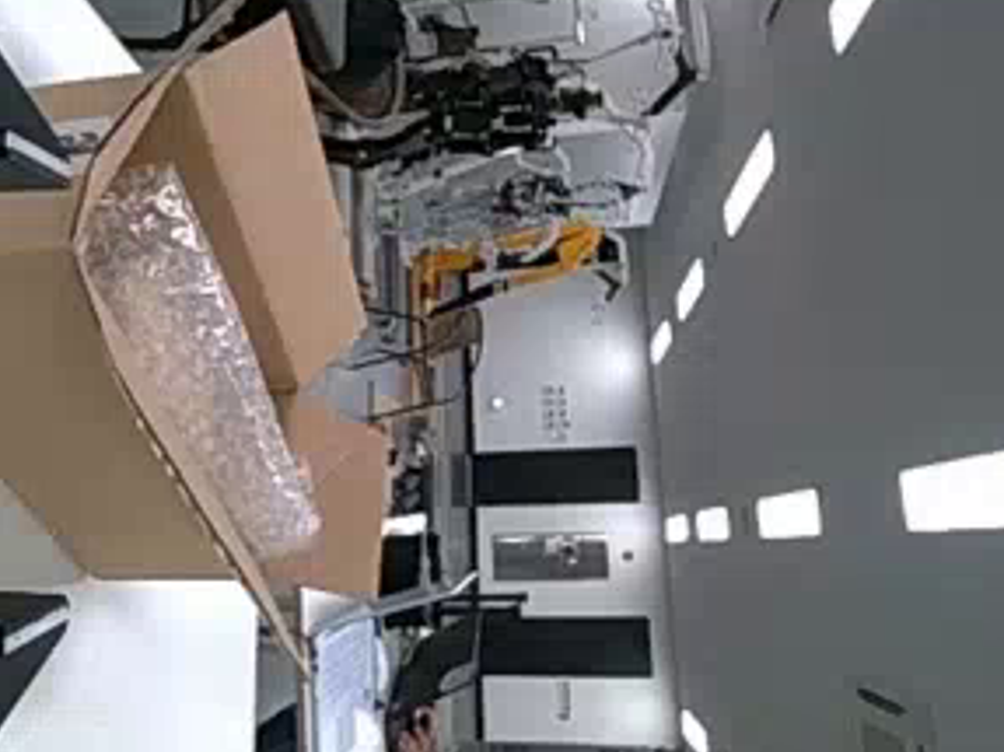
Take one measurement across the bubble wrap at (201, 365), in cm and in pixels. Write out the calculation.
True size ≈ 4.1 cm
Edge pixels: (161, 384), (250, 343)
Size in pixels = √((250 - 161)² + (384 - 343)²) = 98 px
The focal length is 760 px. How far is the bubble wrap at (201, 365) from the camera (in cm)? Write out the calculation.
Depth = focal length × true size / size in pixels = 760 × 4.1 / 98 = 31.8 cm
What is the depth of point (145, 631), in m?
0.537
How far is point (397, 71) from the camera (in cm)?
203.5
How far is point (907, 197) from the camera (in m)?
3.343
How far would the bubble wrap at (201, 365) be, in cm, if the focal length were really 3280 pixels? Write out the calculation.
Depth = focal length × true size / size in pixels = 3280 × 4.1 / 98 = 137.2 cm
